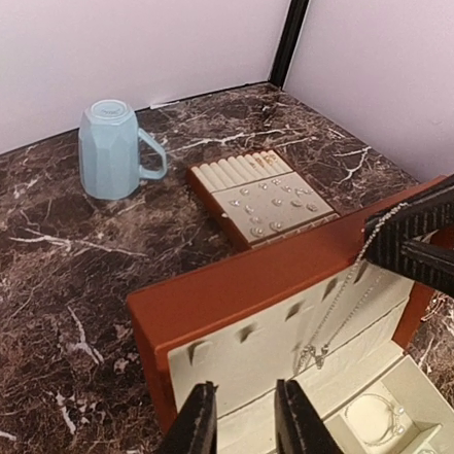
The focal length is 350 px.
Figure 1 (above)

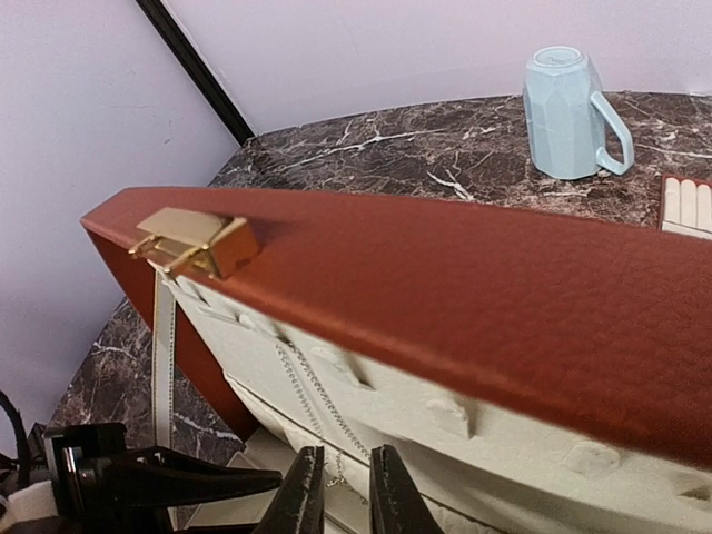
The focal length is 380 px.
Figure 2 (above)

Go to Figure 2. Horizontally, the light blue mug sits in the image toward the right.
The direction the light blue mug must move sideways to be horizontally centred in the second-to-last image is right.
